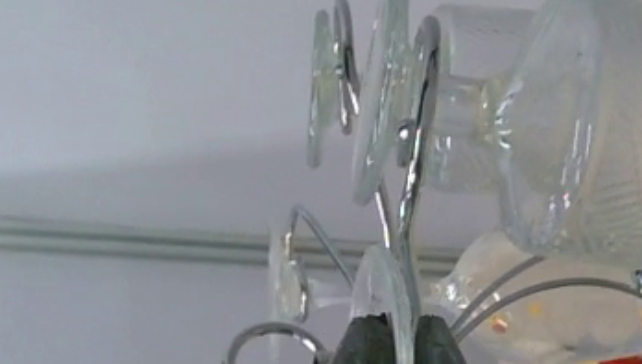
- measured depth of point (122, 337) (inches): 38.0
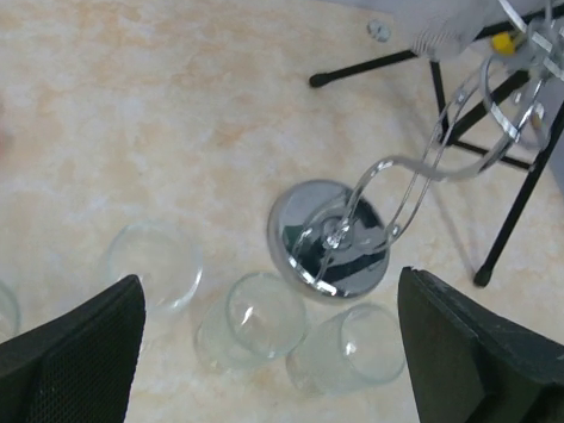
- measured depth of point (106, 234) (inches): 19.4
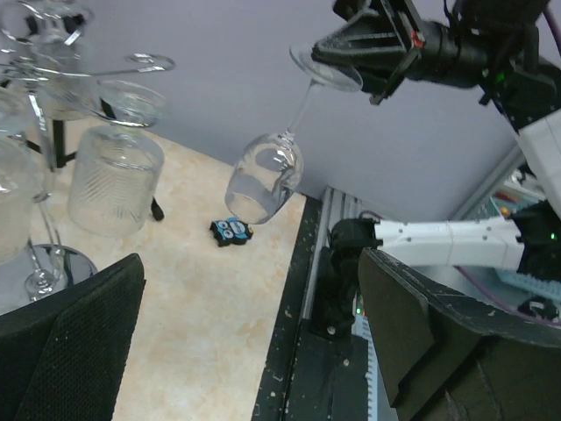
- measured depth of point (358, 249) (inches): 21.9
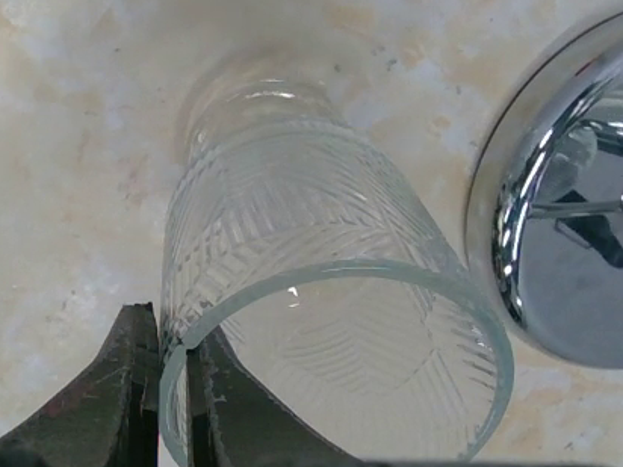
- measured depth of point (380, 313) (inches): 6.3
